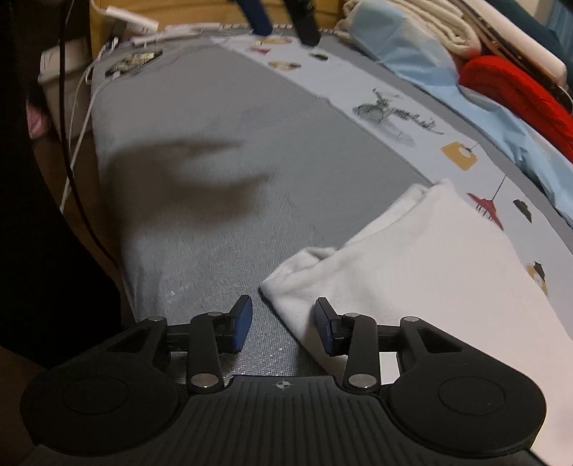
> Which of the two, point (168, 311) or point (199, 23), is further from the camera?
point (199, 23)
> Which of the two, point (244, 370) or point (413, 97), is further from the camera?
point (413, 97)
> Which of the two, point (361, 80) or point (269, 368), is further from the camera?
point (361, 80)
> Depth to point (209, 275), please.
19.5 cm
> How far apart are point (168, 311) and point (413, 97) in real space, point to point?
73.1 cm
